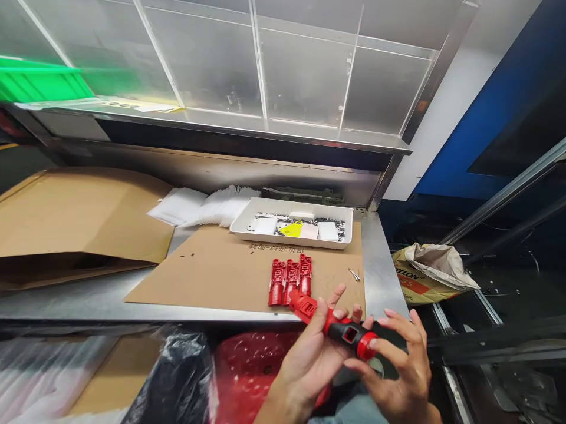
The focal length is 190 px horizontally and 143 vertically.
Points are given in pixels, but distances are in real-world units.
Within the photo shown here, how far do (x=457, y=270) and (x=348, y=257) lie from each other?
68.9 centimetres

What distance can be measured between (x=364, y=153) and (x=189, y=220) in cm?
81.0

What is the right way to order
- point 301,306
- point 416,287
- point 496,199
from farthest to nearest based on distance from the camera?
1. point 416,287
2. point 496,199
3. point 301,306

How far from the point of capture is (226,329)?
672 mm

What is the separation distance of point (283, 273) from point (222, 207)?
383mm

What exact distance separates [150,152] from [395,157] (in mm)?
881

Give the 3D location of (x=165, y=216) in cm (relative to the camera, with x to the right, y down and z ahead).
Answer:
(-35.9, 1.8, 76.8)

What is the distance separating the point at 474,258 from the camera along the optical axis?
3.455 ft

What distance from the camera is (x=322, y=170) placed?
28.12 inches

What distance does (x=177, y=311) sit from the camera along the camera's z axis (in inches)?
21.33

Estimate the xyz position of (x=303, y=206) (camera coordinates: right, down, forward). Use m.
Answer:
(0.077, -0.026, 0.735)

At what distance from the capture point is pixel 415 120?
18.02 inches

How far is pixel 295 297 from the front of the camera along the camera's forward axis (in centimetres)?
31.7

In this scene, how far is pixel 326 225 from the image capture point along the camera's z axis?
2.274 feet

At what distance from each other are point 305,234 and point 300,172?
12.12 inches

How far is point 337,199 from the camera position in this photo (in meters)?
0.75

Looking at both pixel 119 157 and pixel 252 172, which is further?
pixel 119 157

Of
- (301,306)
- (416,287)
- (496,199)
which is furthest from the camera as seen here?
(416,287)

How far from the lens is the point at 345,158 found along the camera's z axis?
3.127 ft

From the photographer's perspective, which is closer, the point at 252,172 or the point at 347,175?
the point at 347,175

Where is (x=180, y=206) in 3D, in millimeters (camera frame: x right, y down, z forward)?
(-346, -28, 827)

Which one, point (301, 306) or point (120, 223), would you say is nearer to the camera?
point (301, 306)

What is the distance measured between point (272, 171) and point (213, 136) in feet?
2.06
